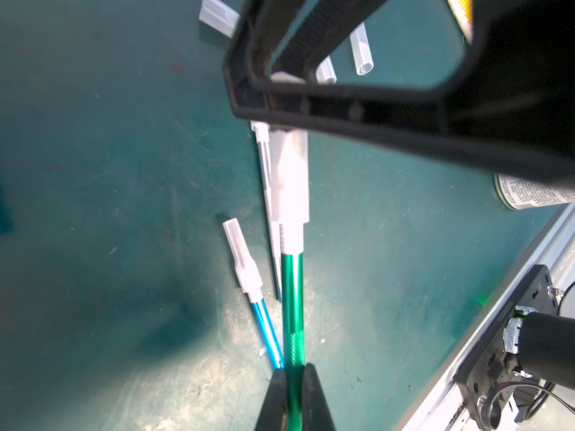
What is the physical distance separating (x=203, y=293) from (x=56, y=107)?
10.7cm

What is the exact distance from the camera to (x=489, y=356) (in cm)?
23.5

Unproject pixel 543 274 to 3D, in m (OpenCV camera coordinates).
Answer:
(0.317, 0.068, 0.287)

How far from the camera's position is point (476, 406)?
0.731ft

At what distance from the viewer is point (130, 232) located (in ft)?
0.403

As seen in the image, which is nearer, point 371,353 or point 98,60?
point 98,60

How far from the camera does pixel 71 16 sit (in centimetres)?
12.0

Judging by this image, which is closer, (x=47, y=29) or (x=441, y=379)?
(x=47, y=29)

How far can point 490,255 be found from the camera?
0.256m

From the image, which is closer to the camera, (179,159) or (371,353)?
(179,159)

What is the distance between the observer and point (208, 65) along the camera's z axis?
14.4cm

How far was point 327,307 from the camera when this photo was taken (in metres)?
0.167

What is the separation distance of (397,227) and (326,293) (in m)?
0.083

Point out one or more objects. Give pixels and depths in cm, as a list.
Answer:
- capped blue knife (256, 295): 14.2 cm

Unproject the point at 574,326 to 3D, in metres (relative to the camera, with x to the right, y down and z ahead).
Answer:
(0.279, 0.100, 0.221)

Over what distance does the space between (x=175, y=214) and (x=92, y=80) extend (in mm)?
70

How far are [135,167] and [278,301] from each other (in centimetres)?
10.6

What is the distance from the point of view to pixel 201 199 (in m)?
0.137
